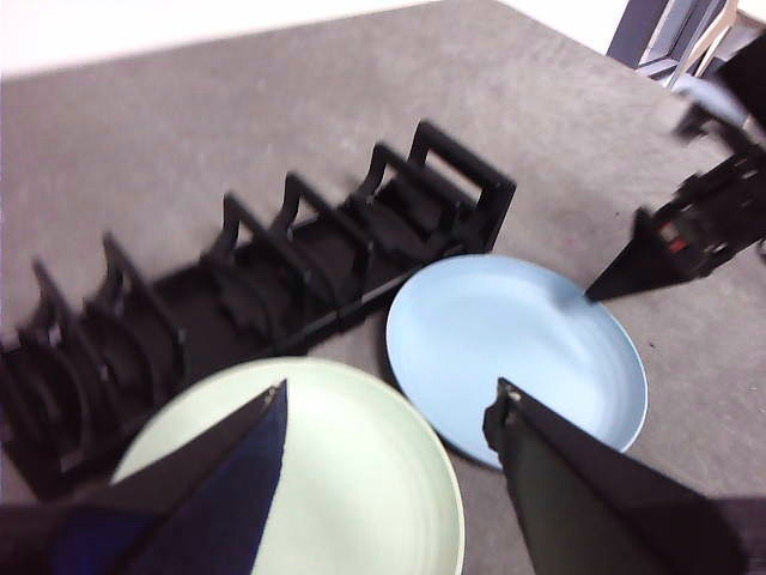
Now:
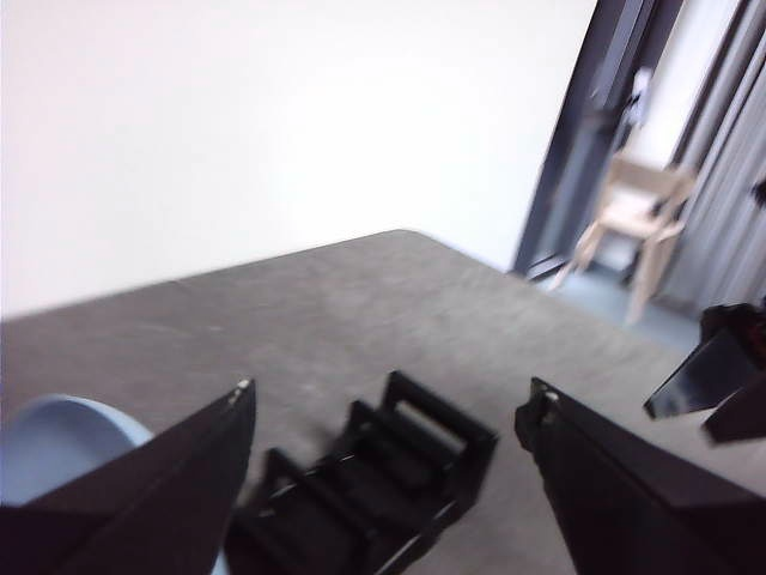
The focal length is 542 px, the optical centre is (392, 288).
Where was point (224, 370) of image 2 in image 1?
[266, 123]
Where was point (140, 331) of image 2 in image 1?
[190, 82]
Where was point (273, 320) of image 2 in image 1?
[319, 80]
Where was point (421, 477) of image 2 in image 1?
[437, 219]
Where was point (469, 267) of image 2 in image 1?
[544, 38]
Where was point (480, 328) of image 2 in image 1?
[539, 101]
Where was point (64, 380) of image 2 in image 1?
[121, 120]
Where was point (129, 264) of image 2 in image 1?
[177, 14]
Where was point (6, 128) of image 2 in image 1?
out of view
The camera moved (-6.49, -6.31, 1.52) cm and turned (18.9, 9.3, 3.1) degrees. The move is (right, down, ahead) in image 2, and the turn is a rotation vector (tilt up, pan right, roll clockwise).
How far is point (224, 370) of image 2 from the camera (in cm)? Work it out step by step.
Same point in image 1: (266, 123)
Lens distortion: small
Without the rotation = (266, 123) rotated by (-18.9, -9.3, -3.1) degrees = (172, 313)
Disparity in y = 313 − 370 = -57 px
Pixels from centre = 313 − 288 = 25 px
Depth = (focal length × move down − pixels from centre × move ahead) / disparity = (542 × (-6.31) − 25 × 1.52) / (-57) = (-3420.02 − 38) / (-57) = -3458.02 / (-57) = 60.7 cm
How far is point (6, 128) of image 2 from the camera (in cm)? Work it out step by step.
Same point in image 1: out of view, so can't triangulate
Estimated depth ≈ 52.4 cm
